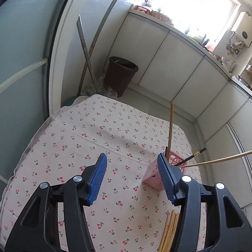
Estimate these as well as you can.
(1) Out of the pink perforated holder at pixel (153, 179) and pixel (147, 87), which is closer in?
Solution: pink perforated holder at pixel (153, 179)
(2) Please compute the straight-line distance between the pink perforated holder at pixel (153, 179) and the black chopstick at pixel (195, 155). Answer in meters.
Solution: 0.133
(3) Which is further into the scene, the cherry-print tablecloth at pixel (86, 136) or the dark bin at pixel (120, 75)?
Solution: dark bin
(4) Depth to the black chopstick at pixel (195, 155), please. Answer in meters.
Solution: 0.283
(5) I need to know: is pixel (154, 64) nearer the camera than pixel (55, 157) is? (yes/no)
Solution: No.
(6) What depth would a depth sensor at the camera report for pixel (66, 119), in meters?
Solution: 0.360
